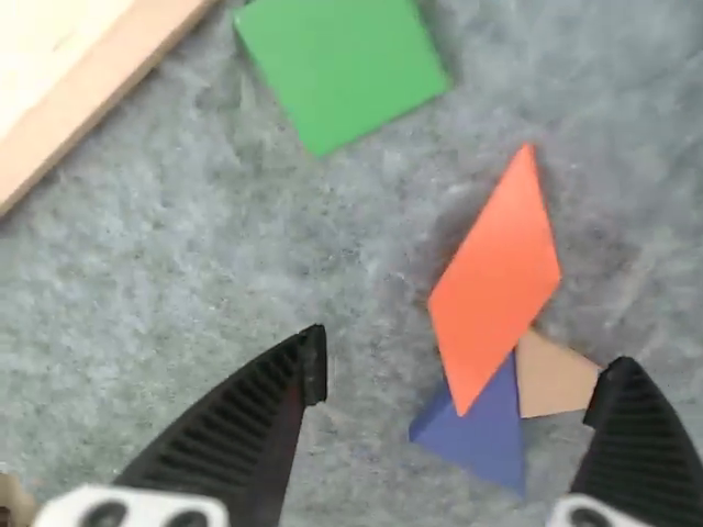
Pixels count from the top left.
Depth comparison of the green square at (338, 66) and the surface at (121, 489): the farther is the green square at (338, 66).
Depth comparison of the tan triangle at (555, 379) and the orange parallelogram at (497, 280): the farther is the tan triangle.
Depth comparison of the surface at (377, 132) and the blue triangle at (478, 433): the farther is the blue triangle at (478, 433).
